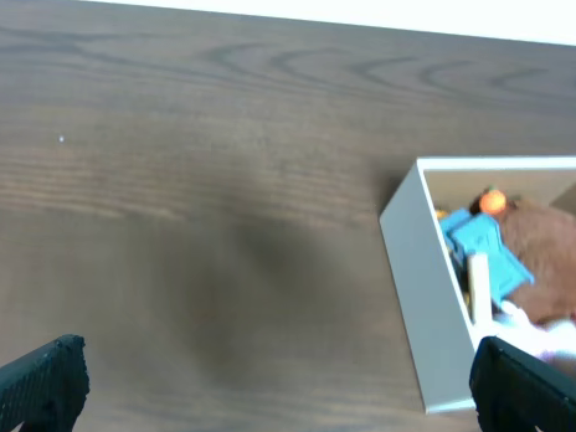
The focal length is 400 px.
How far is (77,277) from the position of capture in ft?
1.166

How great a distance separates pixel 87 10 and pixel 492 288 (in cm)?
59.7

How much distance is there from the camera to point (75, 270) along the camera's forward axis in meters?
0.358

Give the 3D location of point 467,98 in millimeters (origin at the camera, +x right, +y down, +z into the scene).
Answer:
(240, -157, 545)

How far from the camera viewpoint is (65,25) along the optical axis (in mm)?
520

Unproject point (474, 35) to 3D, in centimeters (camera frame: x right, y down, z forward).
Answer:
(28.3, -27.4, 61.7)

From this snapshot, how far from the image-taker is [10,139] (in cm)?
41.9

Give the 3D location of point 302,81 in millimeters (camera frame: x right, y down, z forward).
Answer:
(18, -174, 521)

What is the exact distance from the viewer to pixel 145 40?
1.721 feet

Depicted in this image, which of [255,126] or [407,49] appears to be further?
[407,49]

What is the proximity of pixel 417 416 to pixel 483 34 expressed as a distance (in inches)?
21.81

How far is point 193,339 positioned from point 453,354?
0.206 meters

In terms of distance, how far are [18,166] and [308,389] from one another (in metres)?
0.361

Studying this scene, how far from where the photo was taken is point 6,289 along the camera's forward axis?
341mm

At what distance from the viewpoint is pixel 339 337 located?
361mm

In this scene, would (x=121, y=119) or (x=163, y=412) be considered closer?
(x=163, y=412)

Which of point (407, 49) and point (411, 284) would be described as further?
point (407, 49)

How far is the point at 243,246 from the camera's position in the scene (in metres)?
0.393

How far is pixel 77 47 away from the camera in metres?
0.502

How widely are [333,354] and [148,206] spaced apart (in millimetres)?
227

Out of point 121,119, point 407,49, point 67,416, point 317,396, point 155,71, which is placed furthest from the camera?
point 407,49

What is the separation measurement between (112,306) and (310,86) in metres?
0.352

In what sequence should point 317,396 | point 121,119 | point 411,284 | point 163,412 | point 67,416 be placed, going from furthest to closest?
point 121,119, point 411,284, point 317,396, point 163,412, point 67,416
